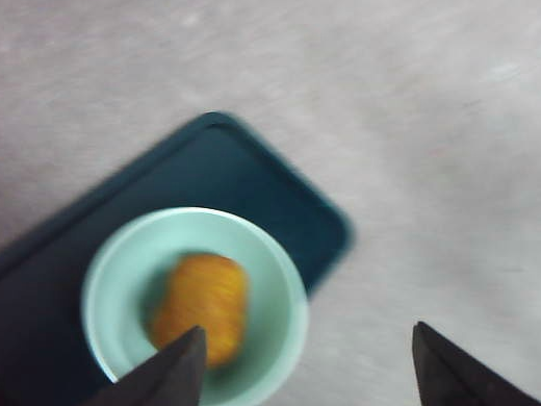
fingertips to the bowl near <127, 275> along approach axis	168 mm
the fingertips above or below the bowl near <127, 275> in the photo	below
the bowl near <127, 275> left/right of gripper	left
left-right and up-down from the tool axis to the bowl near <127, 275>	119 mm to the left, 66 mm down
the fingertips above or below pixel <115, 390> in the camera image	above
